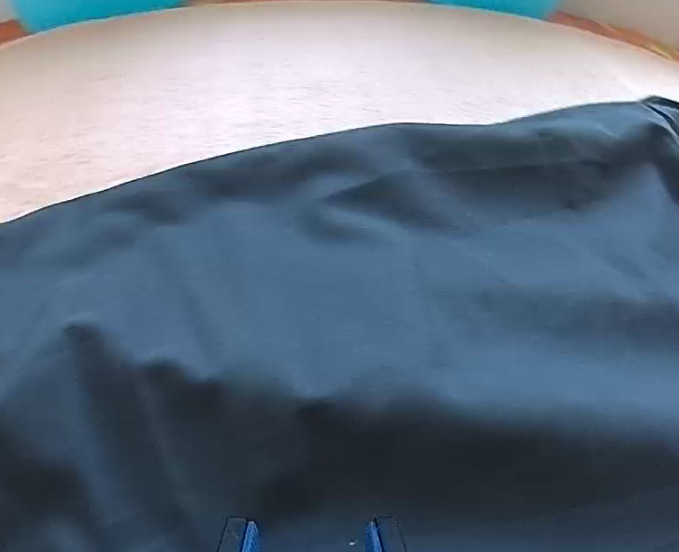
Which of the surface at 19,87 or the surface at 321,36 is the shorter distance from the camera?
surface at 19,87
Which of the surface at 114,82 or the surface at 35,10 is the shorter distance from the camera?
surface at 114,82
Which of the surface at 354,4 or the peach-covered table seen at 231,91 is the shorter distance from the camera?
peach-covered table seen at 231,91
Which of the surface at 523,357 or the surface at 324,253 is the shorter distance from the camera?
surface at 523,357
